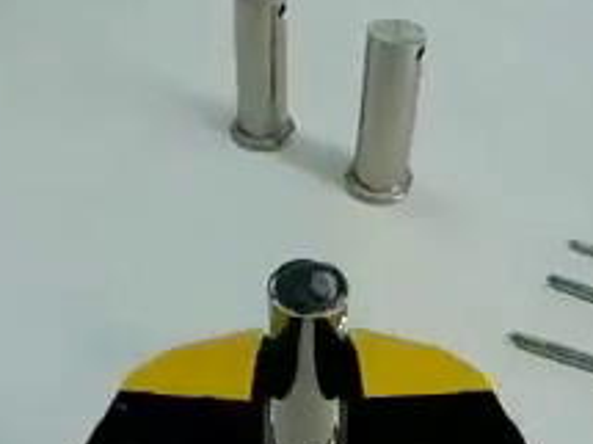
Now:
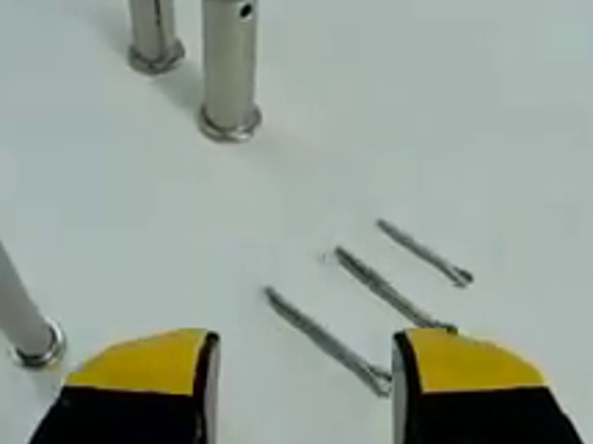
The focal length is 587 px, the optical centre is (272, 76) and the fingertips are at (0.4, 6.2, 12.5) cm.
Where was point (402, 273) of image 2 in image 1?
out of view
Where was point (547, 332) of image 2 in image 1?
out of view
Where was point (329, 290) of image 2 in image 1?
[557, 315]
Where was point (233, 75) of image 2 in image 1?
[394, 129]
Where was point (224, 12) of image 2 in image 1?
[394, 57]
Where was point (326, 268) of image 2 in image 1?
[547, 297]
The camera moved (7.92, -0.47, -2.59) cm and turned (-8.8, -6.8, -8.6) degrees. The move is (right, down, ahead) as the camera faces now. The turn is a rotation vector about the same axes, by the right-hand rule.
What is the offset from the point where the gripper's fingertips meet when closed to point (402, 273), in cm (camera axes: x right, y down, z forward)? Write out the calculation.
In image 1: out of view, so can't triangulate
Depth ≈ 18.7 cm
Right of the camera ≈ 4.4 cm
Down from the camera ≈ 6.6 cm
Offset = (right, down, depth) − fingertips = (4.4, 6.6, 18.7) − (0.4, 6.2, 12.5) = (4.0, 0.4, 6.2) cm
Is that point where the fingertips would close? no
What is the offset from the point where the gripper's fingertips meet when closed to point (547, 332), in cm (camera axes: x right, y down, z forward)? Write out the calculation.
In image 1: out of view, so can't triangulate
Depth ≈ 16.8 cm
Right of the camera ≈ 9.2 cm
Down from the camera ≈ 8.6 cm
Offset = (right, down, depth) − fingertips = (9.2, 8.6, 16.8) − (0.4, 6.2, 12.5) = (8.8, 2.4, 4.3) cm
Is that point where the fingertips would close? no
